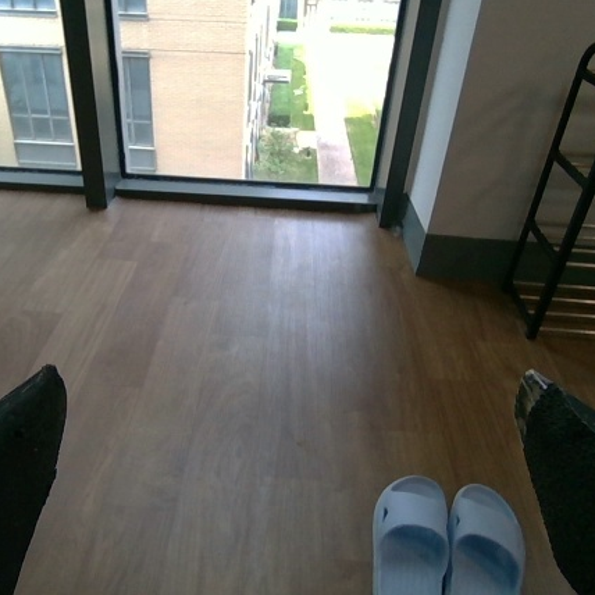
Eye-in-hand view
### Measure how far the pale blue slide at <410, 545> is from the gripper's fingertips. Use inches.
About 2 inches.

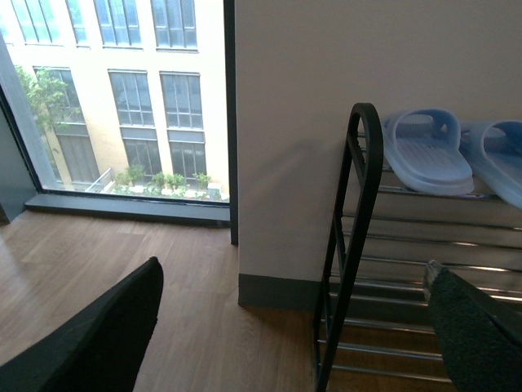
### Measure how far the pale blue slide at <421, 138> is from the gripper's fingertips. Use inches.
About 16 inches.

